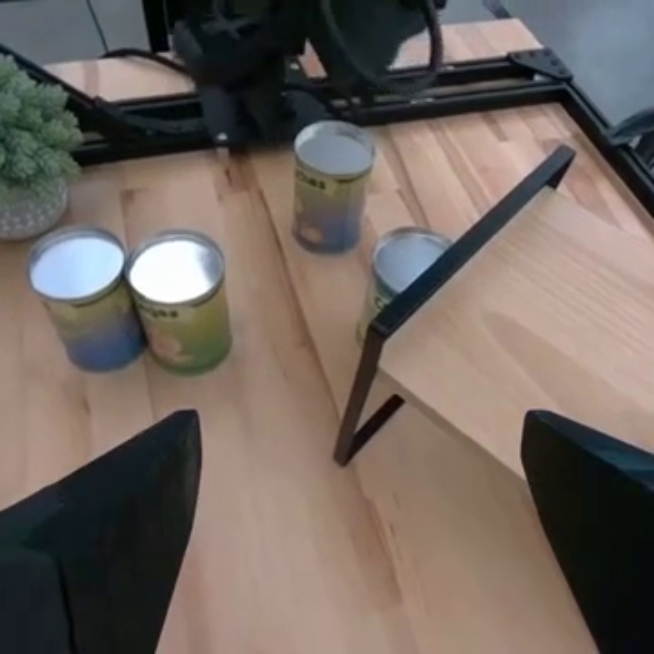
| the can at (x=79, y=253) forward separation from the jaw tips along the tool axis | 31 cm |
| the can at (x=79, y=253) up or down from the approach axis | down |
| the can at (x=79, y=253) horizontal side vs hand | left |
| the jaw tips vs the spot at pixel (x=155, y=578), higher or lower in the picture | higher |
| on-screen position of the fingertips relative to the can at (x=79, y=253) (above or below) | below |
